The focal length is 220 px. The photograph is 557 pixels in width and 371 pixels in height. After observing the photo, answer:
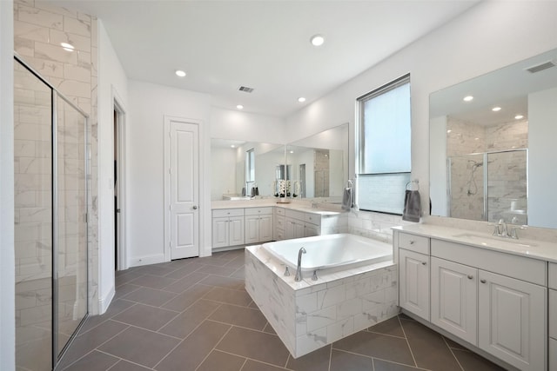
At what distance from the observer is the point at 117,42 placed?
8.13 feet

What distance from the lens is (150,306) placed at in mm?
2307

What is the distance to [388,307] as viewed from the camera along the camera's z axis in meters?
2.09

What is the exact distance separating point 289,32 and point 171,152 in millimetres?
2525

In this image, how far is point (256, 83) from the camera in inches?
137

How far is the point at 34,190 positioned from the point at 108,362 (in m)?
1.37

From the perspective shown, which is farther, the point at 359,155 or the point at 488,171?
the point at 359,155

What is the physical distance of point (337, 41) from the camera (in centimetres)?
241

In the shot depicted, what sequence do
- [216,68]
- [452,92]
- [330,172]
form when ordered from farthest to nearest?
[330,172]
[216,68]
[452,92]

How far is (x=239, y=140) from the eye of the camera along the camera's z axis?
464cm

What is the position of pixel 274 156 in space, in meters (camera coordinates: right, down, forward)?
(-0.09, -0.65, 4.99)

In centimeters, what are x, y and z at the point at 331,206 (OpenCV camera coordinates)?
(92, 36, 382)

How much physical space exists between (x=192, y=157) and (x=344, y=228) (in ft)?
9.07

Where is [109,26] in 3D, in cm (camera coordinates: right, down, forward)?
(-172, -162, 224)

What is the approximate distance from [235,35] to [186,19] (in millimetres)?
480

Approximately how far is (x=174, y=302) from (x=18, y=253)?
138 centimetres

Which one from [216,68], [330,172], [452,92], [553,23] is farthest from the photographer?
[330,172]

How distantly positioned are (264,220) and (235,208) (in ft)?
2.15

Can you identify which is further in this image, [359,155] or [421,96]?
[359,155]

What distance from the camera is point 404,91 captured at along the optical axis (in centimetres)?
264

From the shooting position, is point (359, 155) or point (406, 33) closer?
point (406, 33)

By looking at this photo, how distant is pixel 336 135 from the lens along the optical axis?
3.65 meters

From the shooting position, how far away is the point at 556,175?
1535 mm
